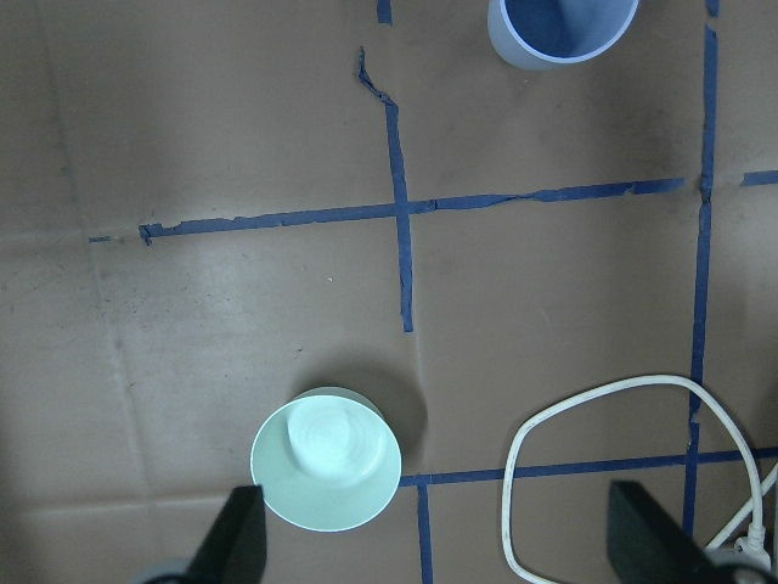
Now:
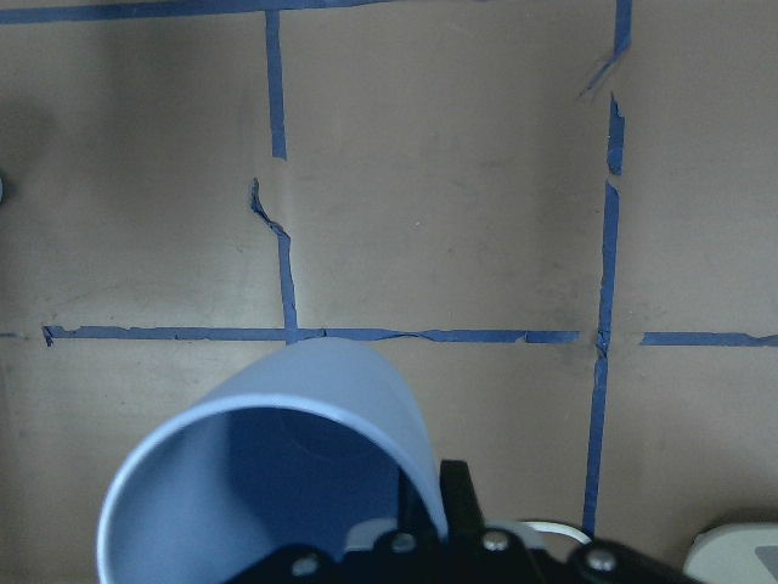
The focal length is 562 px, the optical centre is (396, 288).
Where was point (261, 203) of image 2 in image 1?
[368, 72]
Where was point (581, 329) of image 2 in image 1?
[686, 175]
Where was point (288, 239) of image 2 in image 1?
[396, 108]
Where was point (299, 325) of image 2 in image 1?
[409, 198]
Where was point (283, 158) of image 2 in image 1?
[389, 23]
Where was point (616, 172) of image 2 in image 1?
[714, 14]
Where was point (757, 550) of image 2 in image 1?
out of view
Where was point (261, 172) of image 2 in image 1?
[368, 39]
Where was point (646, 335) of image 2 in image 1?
[746, 175]
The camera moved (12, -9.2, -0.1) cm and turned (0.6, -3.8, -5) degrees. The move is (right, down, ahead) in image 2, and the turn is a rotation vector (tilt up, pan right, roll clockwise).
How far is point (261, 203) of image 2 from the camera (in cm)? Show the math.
Same point in image 1: (368, 72)
Lens distortion: small
Without the rotation = (368, 72) rotated by (-0.6, 3.8, 5) degrees = (424, 79)
Parallax in x = 424 - 261 = 163 px
Pixels from centre = 424 - 396 = 28 px
Depth = (focal length · move right - pixels from centre · move ahead) / parallax = (562 · 12 - 28 · (-0.1)) / 163 = (6744 - (-2.8)) / 163 = 6746.8 / 163 = 41.4 cm
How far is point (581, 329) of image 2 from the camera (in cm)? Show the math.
Same point in image 1: (686, 175)
Lens distortion: small
Without the rotation = (686, 175) rotated by (-0.6, 3.8, 5) degrees = (743, 205)
Parallax in x = 743 - 581 = 162 px
Pixels from centre = 743 - 396 = 347 px
Depth = (focal length · move right - pixels from centre · move ahead) / parallax = (562 · 12 - 347 · (-0.1)) / 162 = (6744 - (-34.7)) / 162 = 6778.7 / 162 = 41.8 cm
